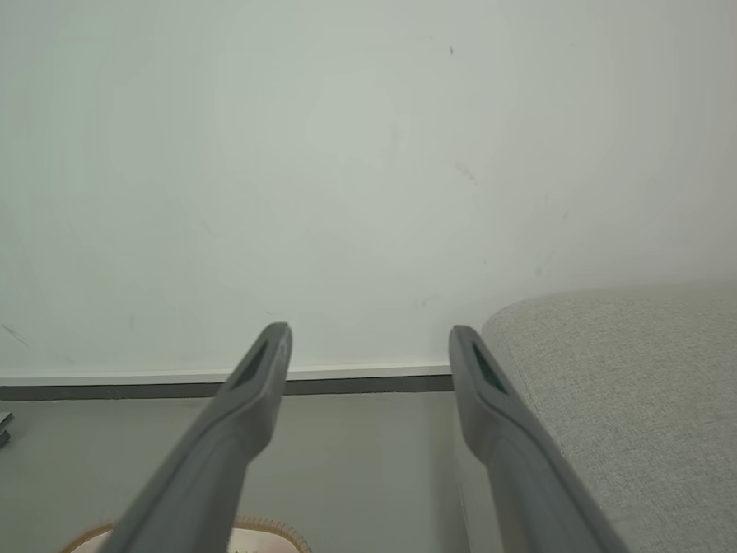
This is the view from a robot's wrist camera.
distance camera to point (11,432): 79.0 centimetres
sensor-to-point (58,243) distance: 71.8 centimetres
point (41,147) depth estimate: 64.7 centimetres
